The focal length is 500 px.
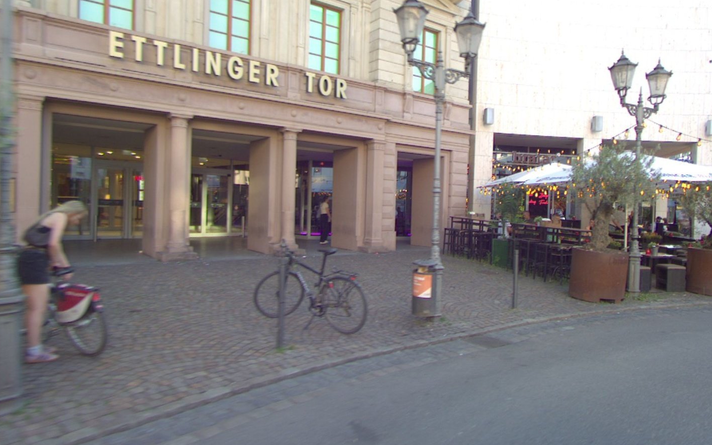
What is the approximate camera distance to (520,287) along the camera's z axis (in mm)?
9701

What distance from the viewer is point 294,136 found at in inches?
523

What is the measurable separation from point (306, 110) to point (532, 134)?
9967 mm

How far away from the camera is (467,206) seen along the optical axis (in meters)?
17.4

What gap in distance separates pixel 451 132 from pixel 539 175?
434cm

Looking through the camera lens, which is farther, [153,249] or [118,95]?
[153,249]

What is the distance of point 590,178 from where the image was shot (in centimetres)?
865

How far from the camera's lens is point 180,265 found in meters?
11.0

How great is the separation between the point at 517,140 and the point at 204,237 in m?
13.2

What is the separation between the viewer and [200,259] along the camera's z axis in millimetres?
11972

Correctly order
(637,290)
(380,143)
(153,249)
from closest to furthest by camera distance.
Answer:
1. (637,290)
2. (153,249)
3. (380,143)

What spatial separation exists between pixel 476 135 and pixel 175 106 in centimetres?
1076

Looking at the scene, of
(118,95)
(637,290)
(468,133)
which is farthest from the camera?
(468,133)

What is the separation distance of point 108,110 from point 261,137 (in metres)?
3.97

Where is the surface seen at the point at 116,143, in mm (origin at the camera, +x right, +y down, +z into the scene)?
(-7611, -2433, 16041)

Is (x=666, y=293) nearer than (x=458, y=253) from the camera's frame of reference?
Yes

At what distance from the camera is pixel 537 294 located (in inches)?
358

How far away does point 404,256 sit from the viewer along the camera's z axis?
1412cm

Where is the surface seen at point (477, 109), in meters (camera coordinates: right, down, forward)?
(4.44, -3.98, 17.97)

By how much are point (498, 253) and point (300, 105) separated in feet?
21.4

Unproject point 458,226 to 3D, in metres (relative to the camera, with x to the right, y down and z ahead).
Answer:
(3.56, 0.14, 17.12)

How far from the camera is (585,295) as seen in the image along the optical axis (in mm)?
8927

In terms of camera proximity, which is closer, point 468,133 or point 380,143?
point 380,143
